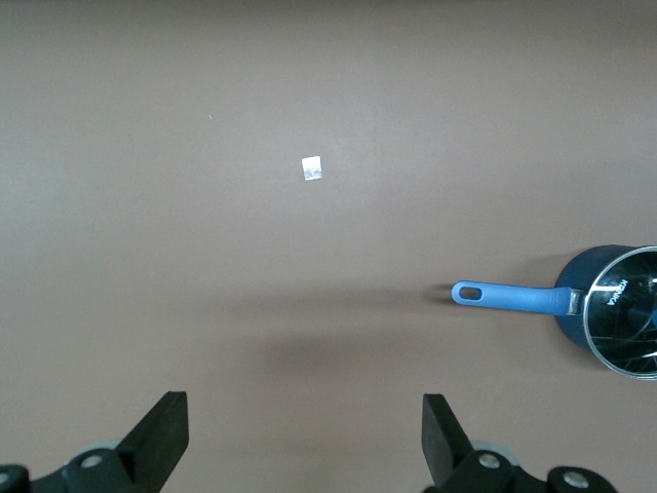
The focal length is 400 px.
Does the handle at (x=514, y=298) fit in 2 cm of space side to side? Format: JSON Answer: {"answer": false}
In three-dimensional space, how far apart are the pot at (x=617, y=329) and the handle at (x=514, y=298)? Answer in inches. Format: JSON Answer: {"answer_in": 6.1}
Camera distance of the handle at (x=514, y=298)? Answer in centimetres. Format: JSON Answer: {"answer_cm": 48.6}
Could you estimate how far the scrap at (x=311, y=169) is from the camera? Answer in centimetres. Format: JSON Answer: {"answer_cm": 55.8}
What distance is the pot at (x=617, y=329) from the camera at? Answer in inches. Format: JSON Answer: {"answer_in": 20.1}
